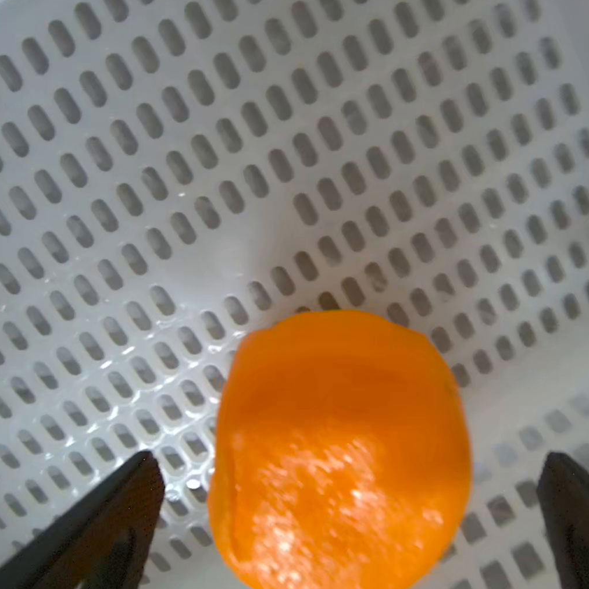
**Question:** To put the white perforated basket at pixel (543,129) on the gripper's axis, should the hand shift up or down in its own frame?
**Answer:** Up.

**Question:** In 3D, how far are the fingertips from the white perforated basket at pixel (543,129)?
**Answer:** Roughly 11.8 cm.

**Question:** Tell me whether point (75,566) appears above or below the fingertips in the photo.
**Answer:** Below.

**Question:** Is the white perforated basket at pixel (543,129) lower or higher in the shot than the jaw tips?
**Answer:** Higher.

